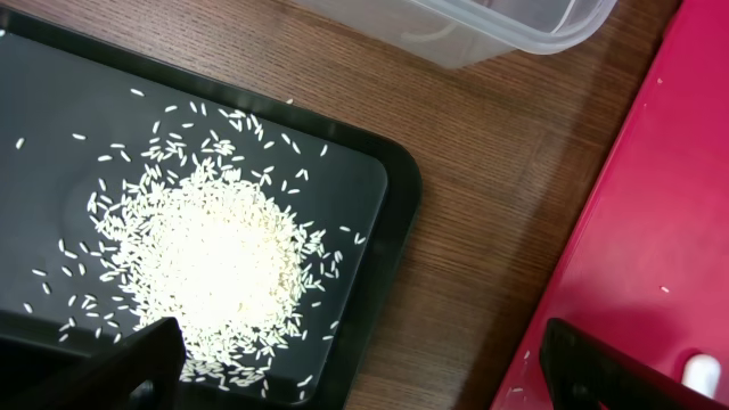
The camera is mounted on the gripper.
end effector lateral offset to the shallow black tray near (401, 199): right: 2 centimetres
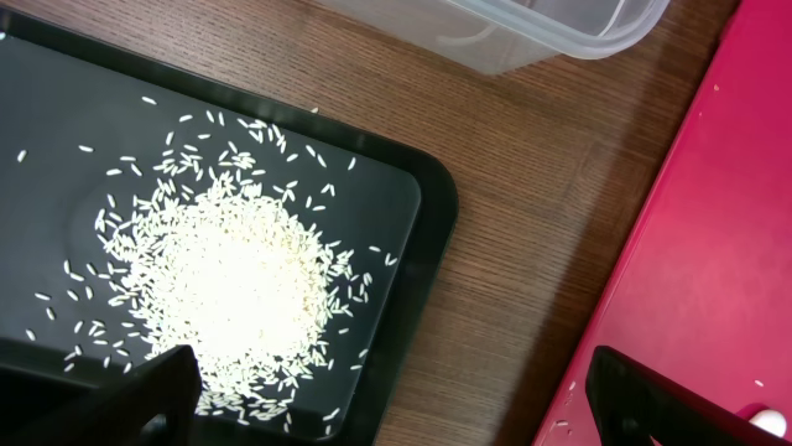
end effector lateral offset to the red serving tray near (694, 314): right: 18 centimetres
